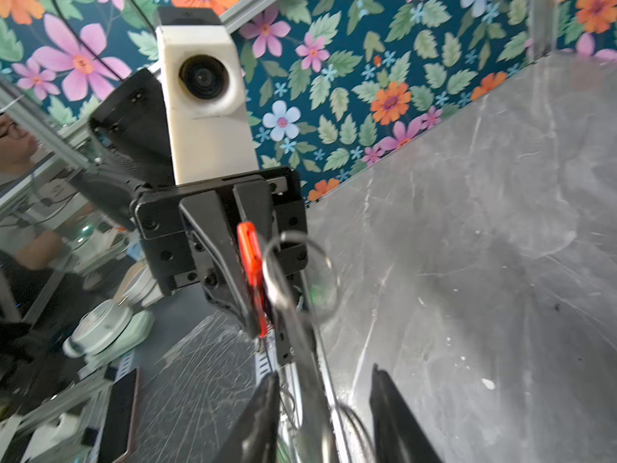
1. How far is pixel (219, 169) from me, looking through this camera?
0.169 m
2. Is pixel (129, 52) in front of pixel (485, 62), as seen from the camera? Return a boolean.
true
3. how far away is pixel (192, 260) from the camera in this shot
0.182 m
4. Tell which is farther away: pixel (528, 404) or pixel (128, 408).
pixel (128, 408)
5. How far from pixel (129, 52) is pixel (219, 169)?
0.528 m
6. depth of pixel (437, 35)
0.606 m
